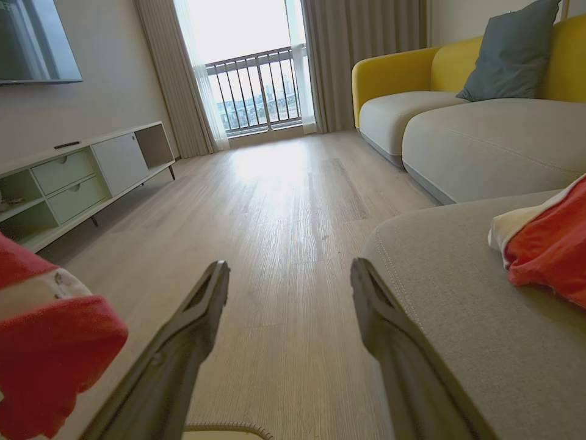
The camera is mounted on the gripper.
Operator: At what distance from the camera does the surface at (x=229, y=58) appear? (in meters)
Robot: 3.352 meters
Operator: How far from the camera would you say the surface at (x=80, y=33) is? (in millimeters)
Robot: 2188 millimeters
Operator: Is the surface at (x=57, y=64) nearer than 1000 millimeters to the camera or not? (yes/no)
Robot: No
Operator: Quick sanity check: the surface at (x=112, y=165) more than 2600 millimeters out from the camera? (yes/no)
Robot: No
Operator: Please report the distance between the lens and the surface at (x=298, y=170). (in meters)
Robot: 2.187 meters
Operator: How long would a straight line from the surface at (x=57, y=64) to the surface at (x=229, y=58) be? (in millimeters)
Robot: 1893 millimeters
